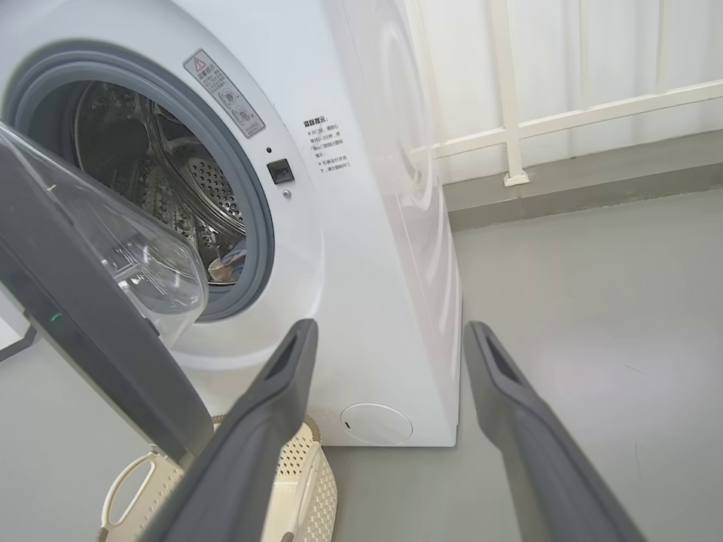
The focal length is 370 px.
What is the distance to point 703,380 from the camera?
468 mm

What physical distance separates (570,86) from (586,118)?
9.2cm

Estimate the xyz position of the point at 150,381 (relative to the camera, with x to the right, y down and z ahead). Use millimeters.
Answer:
(-122, 64, 215)

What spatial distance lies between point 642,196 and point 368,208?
3.000 ft

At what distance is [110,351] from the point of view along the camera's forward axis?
199 millimetres

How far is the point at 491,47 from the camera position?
0.891 m

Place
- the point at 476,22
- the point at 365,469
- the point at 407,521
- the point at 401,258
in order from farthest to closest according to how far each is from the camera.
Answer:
the point at 476,22
the point at 365,469
the point at 407,521
the point at 401,258

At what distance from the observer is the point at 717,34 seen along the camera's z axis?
0.773 m

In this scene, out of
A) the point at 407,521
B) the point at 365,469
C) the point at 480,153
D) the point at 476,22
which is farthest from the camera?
the point at 480,153

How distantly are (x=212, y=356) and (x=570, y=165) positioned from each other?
1051 mm

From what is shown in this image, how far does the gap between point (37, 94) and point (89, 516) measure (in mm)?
679

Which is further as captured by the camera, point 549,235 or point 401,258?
point 549,235

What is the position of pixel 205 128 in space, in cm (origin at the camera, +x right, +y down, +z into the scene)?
(-14.3, -13.1, 33.9)

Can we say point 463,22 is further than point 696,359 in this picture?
Yes

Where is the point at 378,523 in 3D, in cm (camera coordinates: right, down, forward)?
(2.2, 32.6, 46.6)

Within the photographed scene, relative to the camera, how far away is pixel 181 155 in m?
0.679

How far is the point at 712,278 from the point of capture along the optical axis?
61.3 cm

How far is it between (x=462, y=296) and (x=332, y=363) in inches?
17.45

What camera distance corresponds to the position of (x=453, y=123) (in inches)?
39.65

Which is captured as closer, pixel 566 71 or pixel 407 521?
pixel 407 521

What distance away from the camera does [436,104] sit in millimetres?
985

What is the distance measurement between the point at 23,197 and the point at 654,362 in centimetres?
71.5

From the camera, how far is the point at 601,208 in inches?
36.59
